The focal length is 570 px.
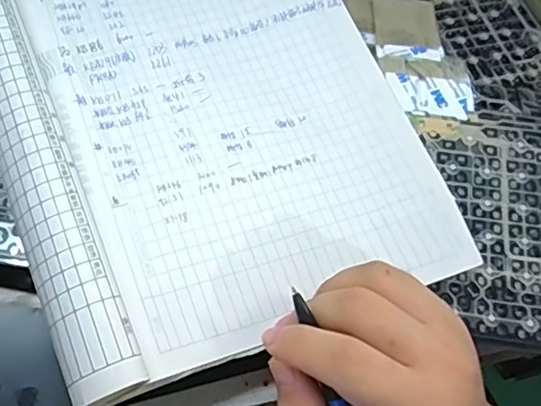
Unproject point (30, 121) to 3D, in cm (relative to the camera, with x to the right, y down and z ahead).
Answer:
(-11.9, -4.0, 26.4)

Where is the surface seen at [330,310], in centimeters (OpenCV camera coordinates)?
(2.4, 4.5, 25.0)

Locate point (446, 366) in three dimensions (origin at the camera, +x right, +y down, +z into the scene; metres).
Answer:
(0.069, 0.065, 0.244)

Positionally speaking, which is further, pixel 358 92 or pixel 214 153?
pixel 358 92

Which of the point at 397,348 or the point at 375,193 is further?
the point at 375,193

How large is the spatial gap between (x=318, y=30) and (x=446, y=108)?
3.55 inches

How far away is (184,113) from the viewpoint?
316 millimetres

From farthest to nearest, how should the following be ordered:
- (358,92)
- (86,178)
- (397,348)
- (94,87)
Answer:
(358,92), (94,87), (86,178), (397,348)

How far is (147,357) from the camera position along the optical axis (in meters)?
0.25

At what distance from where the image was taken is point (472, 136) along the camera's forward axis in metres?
0.35

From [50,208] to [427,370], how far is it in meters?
0.17

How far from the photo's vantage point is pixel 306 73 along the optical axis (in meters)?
0.35

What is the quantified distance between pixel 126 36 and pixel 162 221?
12.5 centimetres

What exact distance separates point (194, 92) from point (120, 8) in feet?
0.26

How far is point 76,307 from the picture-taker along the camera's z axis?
0.776ft

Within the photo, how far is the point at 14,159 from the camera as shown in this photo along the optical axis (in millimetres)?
258

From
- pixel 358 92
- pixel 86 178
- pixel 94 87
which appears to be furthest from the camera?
pixel 358 92

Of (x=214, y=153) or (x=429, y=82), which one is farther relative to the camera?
(x=429, y=82)

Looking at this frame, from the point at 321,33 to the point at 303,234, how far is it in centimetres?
13.4

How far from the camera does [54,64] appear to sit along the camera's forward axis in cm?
31.0

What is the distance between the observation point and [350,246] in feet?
1.02

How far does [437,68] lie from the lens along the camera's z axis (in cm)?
36.7

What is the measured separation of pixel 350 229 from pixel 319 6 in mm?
148
